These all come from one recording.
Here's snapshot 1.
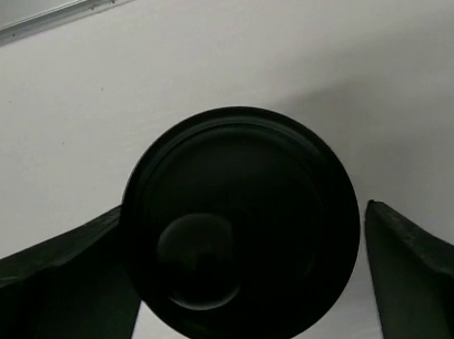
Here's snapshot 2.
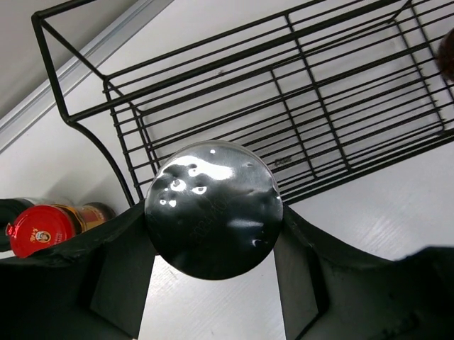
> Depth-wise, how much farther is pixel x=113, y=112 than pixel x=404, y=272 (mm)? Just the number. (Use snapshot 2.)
255
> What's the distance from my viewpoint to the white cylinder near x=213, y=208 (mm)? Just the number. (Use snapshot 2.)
109
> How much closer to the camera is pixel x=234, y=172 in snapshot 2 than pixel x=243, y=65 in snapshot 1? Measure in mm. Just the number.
111
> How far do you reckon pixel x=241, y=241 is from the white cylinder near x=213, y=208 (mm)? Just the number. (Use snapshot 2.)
17
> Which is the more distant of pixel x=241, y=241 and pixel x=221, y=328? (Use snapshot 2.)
pixel x=221, y=328
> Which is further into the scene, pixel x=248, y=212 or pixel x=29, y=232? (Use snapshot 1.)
pixel x=29, y=232
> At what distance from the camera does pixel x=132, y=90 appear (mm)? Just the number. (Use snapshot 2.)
441
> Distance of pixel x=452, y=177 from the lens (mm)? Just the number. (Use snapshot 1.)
198
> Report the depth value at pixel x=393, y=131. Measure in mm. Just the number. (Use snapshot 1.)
204
